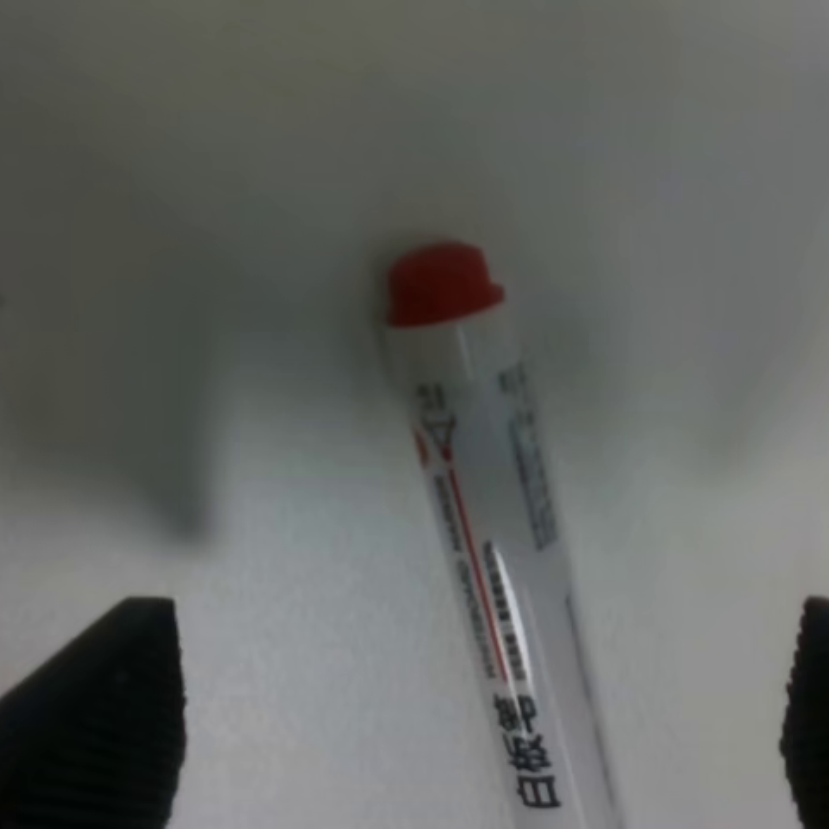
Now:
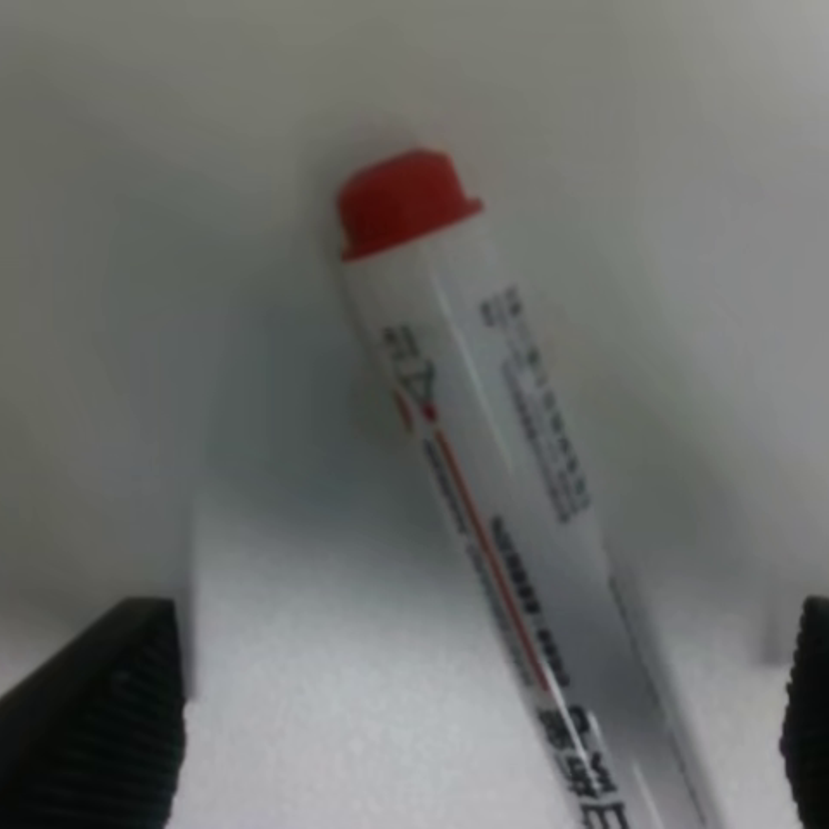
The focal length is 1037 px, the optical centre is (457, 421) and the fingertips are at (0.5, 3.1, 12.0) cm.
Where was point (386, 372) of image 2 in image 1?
[412, 416]
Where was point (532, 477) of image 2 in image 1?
[521, 513]
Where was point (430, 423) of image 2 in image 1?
[445, 463]
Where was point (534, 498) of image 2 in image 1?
[521, 530]
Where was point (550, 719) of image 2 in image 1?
[504, 706]
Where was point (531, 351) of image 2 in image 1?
[529, 413]
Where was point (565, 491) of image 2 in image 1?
[543, 525]
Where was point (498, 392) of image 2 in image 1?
[503, 445]
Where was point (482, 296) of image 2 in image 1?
[500, 368]
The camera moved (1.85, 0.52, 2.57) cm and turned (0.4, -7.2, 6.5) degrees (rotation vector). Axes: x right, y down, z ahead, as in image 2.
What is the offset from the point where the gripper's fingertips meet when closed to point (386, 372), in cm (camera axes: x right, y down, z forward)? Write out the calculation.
Same point in image 1: (412, 416)
Lens distortion: small
Without the rotation = (412, 416) rotated by (-0.4, 7.2, -6.5) degrees = (542, 421)
Shift in x = 542 − 386 = 156 px
Pixels from centre = 542 − 457 = 85 px
Depth = (focal length × move right − pixels from centre × move ahead) ÷ shift = (1037 × 1.85 − 85 × 2.57) ÷ 156 = (1918.45 − 218.45) ÷ 156 = 1700 ÷ 156 = 10.9 cm
Right of the camera = (x − centre x) × depth ÷ focal length = (386 − 457) × 10.9 ÷ 1037 = -0.7 cm
Down from the camera = (y − centre y) × depth ÷ focal length = (372 − 421) × 10.9 ÷ 1037 = -0.5 cm
Offset = (right, down, depth) − fingertips = (-0.7, -0.5, 10.9) − (0.5, 3.1, 12.0) = (-1.2, -3.6, -1.1) cm
Between the fingers? no
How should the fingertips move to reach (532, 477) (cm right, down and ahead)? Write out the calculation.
Same point in image 1: (521, 513)
Lens distortion: small
Without the rotation = (521, 513) rotated by (-0.4, 7.2, -6.5) degrees = (664, 506)
Shift in x = 664 − 532 = 132 px
Pixels from centre = 664 − 457 = 207 px
Depth = (focal length × move right − pixels from centre × move ahead) ÷ shift = (1037 × 1.85 − 207 × 2.57) ÷ 132 = (1918.45 − 531.99) ÷ 132 = 1386.46 ÷ 132 = 10.5 cm
Right of the camera = (x − centre x) × depth ÷ focal length = (532 − 457) × 10.5 ÷ 1037 = 0.8 cm
Down from the camera = (y − centre y) × depth ÷ focal length = (477 − 421) × 10.5 ÷ 1037 = 0.6 cm
Offset = (right, down, depth) − fingertips = (0.8, 0.6, 10.5) − (0.5, 3.1, 12.0) = (0.3, -2.5, -1.5) cm
Between the fingers? no
